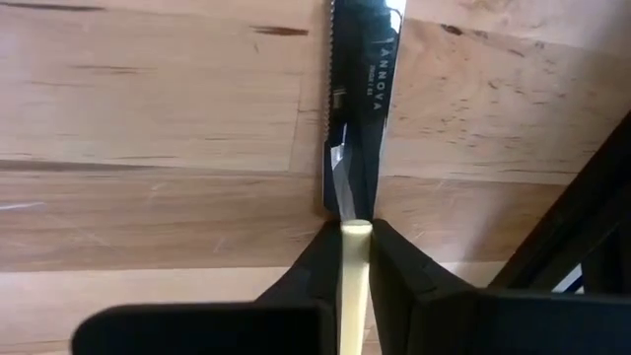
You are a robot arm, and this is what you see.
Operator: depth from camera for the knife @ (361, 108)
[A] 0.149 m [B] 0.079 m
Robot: B
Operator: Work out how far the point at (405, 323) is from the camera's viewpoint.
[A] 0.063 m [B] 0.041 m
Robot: A
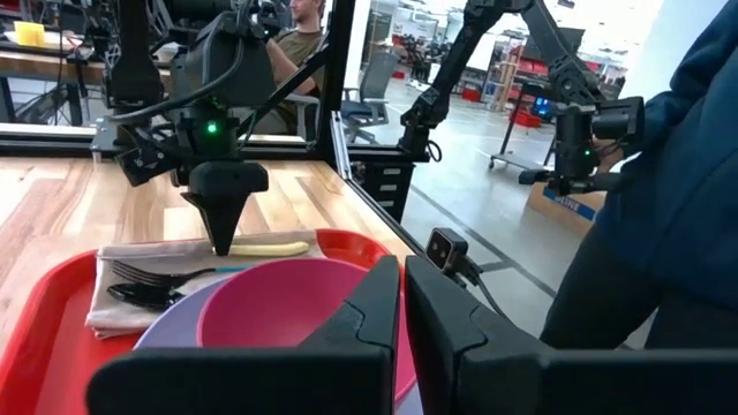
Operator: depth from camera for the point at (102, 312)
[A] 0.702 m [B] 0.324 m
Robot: B
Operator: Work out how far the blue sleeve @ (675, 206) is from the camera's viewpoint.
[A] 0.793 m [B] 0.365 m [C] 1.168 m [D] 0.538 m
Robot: D
